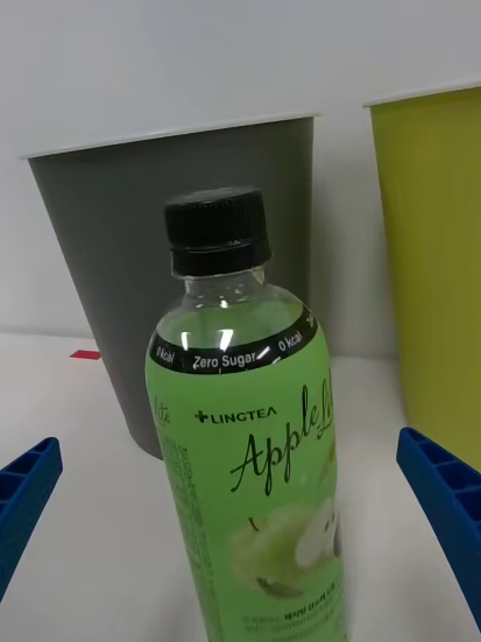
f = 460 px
viewer distance to the spot at (358,76): 347 mm
the spot at (83,502) z distance from camera: 321 mm
the spot at (394,614) camera depth: 224 mm
distance between the spot at (83,502) and the spot at (139,15): 395 mm
the spot at (323,107) depth estimate: 366 mm
measured distance the spot at (323,107) to the spot at (358,76): 34 mm
camera-to-spot at (20,49) distance: 434 mm
range the spot at (176,89) to the spot at (20,49): 173 mm
